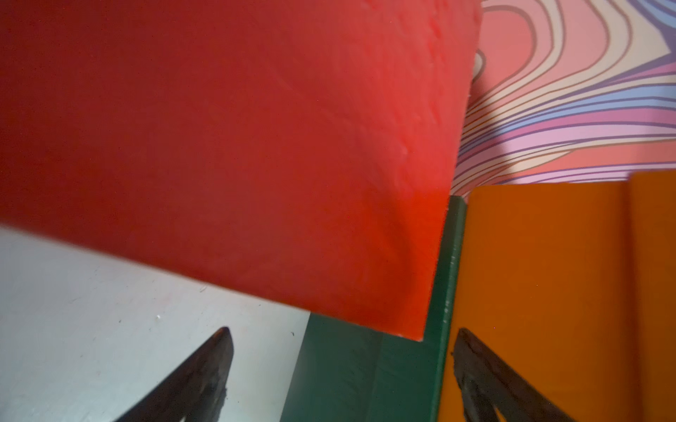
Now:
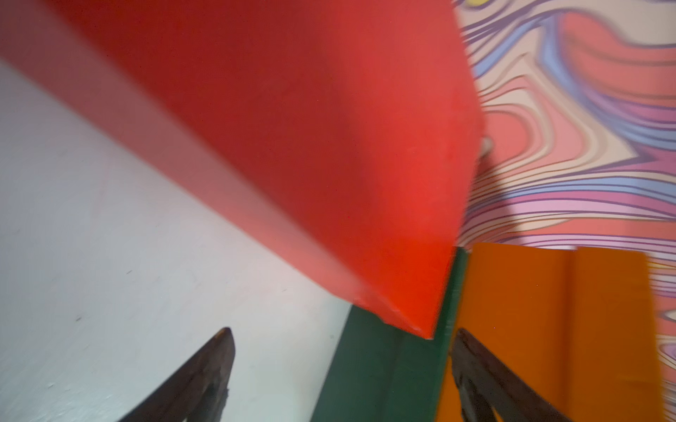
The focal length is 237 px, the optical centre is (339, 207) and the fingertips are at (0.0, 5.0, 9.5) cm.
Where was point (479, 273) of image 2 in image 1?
[481, 228]
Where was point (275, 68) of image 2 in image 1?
out of view
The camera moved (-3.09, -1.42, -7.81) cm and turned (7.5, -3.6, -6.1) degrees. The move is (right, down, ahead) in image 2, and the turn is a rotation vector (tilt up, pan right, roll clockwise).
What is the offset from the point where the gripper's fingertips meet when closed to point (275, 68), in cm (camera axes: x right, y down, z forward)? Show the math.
In image 1: out of view, so can't triangulate
Depth by eye ≈ 9.2 cm
Right of the camera ≈ -2.5 cm
Down from the camera ≈ -5.1 cm
Offset = (right, down, depth) − fingertips = (-2.5, -5.1, 9.2) − (0.0, 5.0, 9.5) = (-2.5, -10.1, -0.3) cm
Between the fingers? no
